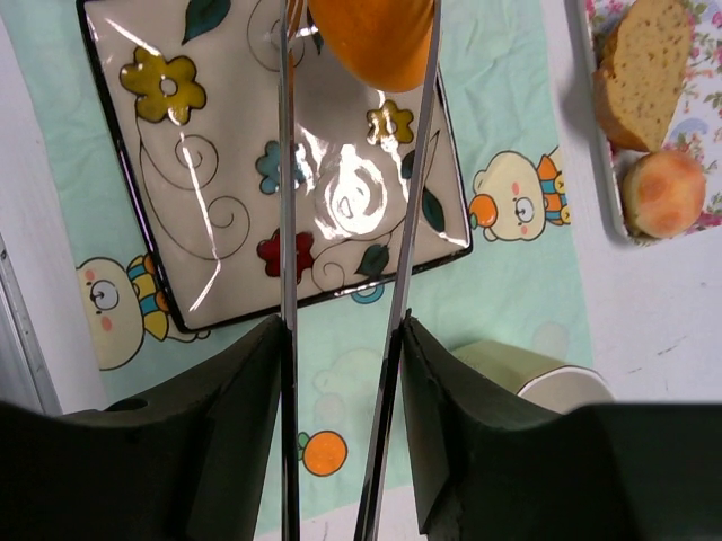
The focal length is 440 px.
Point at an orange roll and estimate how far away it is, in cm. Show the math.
Location: (378, 40)
Edges: (328, 46), (429, 46)
Size in the image = 429 - 328 = 101 px
True size ≈ 4.7 cm
Depth = focal length * true size / size in the image = 440 * 4.7 / 101 = 20.5 cm
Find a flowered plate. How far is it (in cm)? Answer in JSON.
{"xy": [243, 135], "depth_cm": 28.7}
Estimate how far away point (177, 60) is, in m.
0.274
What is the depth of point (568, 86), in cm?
34.6
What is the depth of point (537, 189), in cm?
34.7
